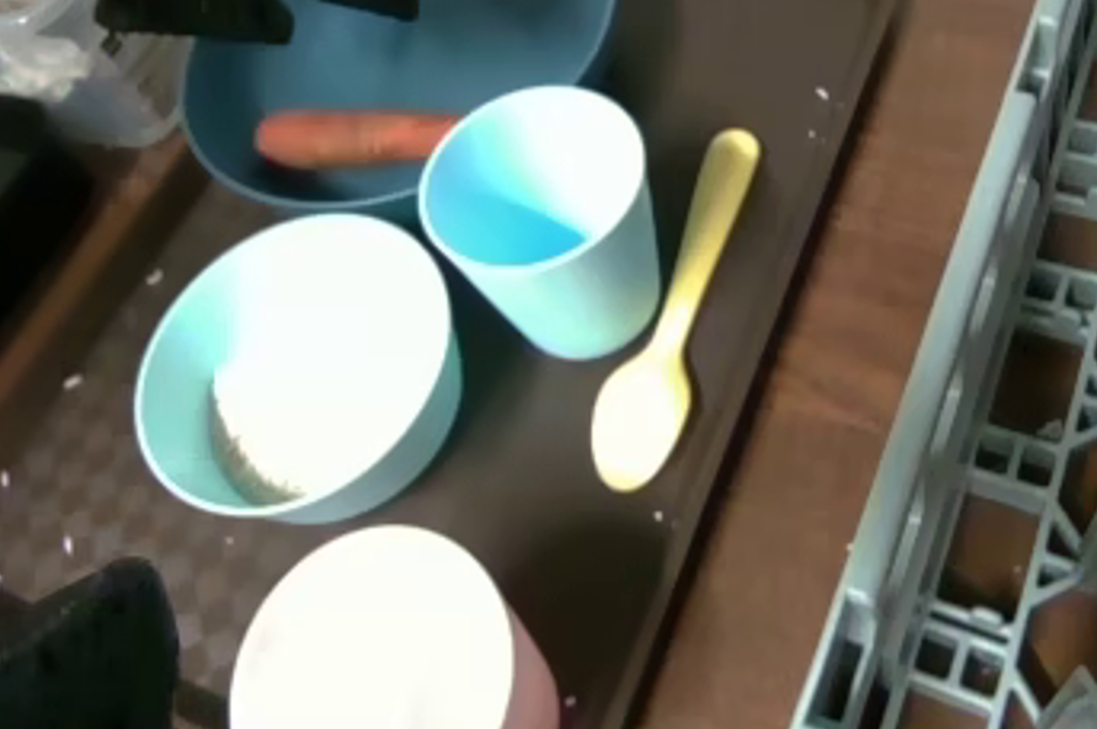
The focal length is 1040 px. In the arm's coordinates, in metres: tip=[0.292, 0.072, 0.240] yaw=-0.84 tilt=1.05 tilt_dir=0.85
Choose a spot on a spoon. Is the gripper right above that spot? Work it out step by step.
Spoon: pixel (644, 401)
Where the gripper would land: below the image
Error right in the image ≈ -0.058 m
Error up in the image ≈ 0.150 m
Image right, in the arm's axes = (cos(yaw), sin(yaw)) = (cos(-0.84), sin(-0.84)) = (0.667, -0.745)
Image up, in the arm's axes = (-sin(yaw), cos(yaw)) = (0.745, 0.667)
Move = error right × image right + error up × image up = -0.058 × (0.667, -0.745) + 0.150 × (0.745, 0.667) = (0.073, 0.143) m
Goal = tip + move = (0.292, 0.072) + (0.073, 0.143) = (0.365, 0.215) m
Distance to move = √(0.073² + 0.143²) = 0.161 m
Lined up (within 0.02 m)? 0.161 ≥ 0.02, so no
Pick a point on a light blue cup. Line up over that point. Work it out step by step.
Light blue cup: pixel (535, 209)
Where the gripper would land: below the image
Error right in the image ≈ -0.092 m
Error up in the image ≈ 0.213 m
Image right, in the arm's axes = (cos(yaw), sin(yaw)) = (cos(-0.84), sin(-0.84)) = (0.667, -0.745)
Image up, in the arm's axes = (-sin(yaw), cos(yaw)) = (0.745, 0.667)
Move = error right × image right + error up × image up = -0.092 × (0.667, -0.745) + 0.213 × (0.745, 0.667) = (0.097, 0.211) m
Goal = tip + move = (0.292, 0.072) + (0.097, 0.211) = (0.389, 0.283) m
Distance to move = √(0.097² + 0.211²) = 0.232 m
Lined up before moving (within 0.02 m)? 0.232 ≥ 0.02, so no
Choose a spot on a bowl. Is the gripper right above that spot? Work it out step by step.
Bowl: pixel (315, 302)
Where the gripper would land: below the image
Error right in the image ≈ -0.187 m
Error up in the image ≈ 0.194 m
Image right, in the arm's axes = (cos(yaw), sin(yaw)) = (cos(-0.84), sin(-0.84)) = (0.667, -0.745)
Image up, in the arm's axes = (-sin(yaw), cos(yaw)) = (0.745, 0.667)
Move = error right × image right + error up × image up = -0.187 × (0.667, -0.745) + 0.194 × (0.745, 0.667) = (0.020, 0.269) m
Goal = tip + move = (0.292, 0.072) + (0.020, 0.269) = (0.312, 0.341) m
Distance to move = √(0.020² + 0.269²) = 0.270 m
Lined up (within 0.02 m)? 0.270 ≥ 0.02, so no
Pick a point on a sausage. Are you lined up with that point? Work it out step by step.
Sausage: pixel (308, 139)
Where the gripper would land: below the image
Error right in the image ≈ -0.204 m
Error up in the image ≈ 0.276 m
Image right, in the arm's axes = (cos(yaw), sin(yaw)) = (cos(-0.84), sin(-0.84)) = (0.667, -0.745)
Image up, in the arm's axes = (-sin(yaw), cos(yaw)) = (0.745, 0.667)
Move = error right × image right + error up × image up = -0.204 × (0.667, -0.745) + 0.276 × (0.745, 0.667) = (0.070, 0.336) m
Goal = tip + move = (0.292, 0.072) + (0.070, 0.336) = (0.362, 0.408) m
Distance to move = √(0.070² + 0.336²) = 0.343 m
Lined up (within 0.02 m)? 0.343 ≥ 0.02, so no
